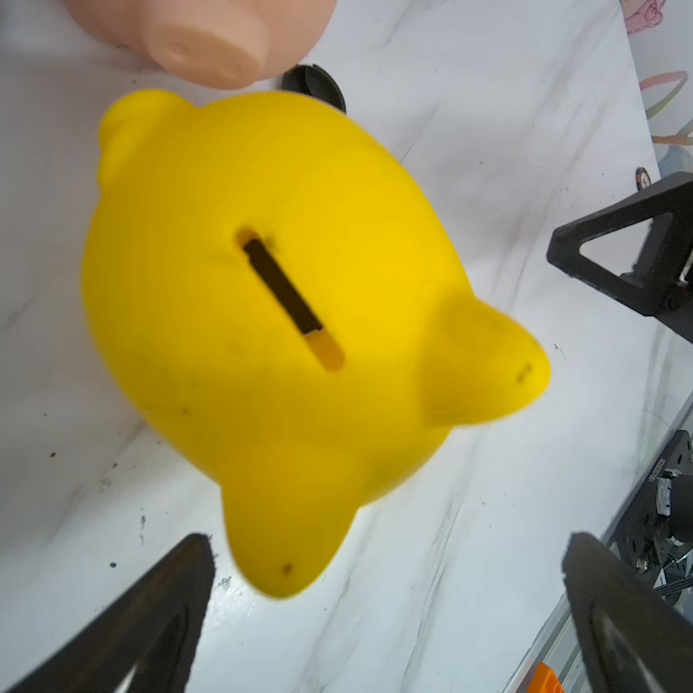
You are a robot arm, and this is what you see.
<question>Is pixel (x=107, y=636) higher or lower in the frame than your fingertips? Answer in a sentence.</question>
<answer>In the frame, pixel (x=107, y=636) appears lower than the fingertips.</answer>
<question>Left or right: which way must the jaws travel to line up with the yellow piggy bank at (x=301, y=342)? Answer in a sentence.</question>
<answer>In this image, the yellow piggy bank at (x=301, y=342) sits on the gripper's left.</answer>
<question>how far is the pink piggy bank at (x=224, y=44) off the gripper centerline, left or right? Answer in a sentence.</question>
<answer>Seen from the wrist camera, the pink piggy bank at (x=224, y=44) is offset from the fingertips by 5.3 centimetres to the left.</answer>
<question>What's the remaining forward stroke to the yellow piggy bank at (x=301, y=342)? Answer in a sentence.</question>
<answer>Moving straight along its axis, the tool tip reaches the level of the yellow piggy bank at (x=301, y=342) after 1.2 centimetres.</answer>
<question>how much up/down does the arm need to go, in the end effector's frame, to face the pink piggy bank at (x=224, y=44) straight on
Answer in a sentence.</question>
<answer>The gripper-frame vertical offset from the gripper line to the pink piggy bank at (x=224, y=44) comes out to 11.0 centimetres up.</answer>
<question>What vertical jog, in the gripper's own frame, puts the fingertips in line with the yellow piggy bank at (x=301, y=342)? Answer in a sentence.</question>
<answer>According to the wrist camera, the yellow piggy bank at (x=301, y=342) sits relative to the claw's center line at 4.9 centimetres up.</answer>
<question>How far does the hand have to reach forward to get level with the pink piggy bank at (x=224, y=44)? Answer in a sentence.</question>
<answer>Depth-wise, along the approach, the pink piggy bank at (x=224, y=44) lies in front of the fingers by 8.6 centimetres.</answer>
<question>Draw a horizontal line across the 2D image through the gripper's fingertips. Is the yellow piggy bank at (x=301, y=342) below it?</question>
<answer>No.</answer>
